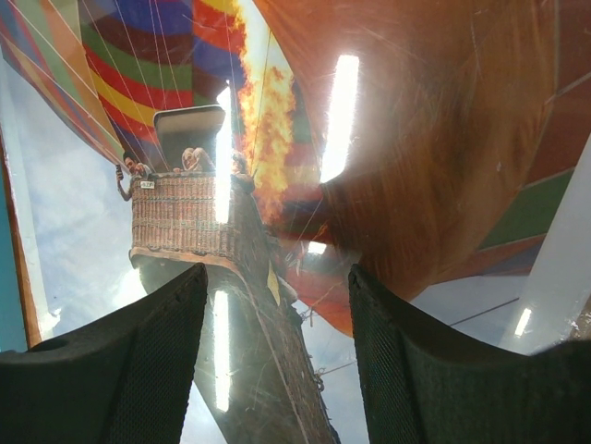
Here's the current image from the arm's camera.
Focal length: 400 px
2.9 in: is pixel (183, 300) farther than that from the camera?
Yes
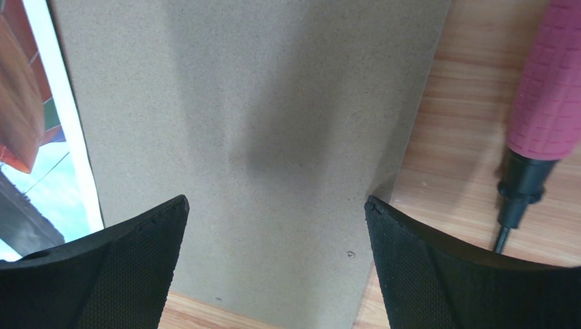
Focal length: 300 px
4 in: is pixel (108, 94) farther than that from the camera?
Yes
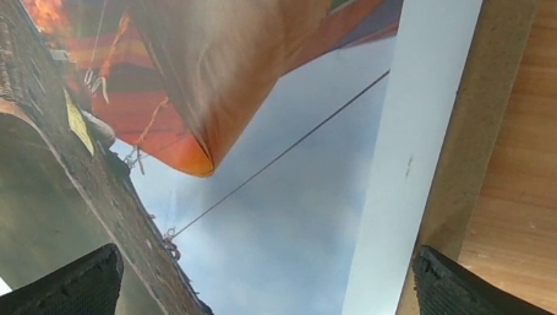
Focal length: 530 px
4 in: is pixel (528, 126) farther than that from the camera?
Yes
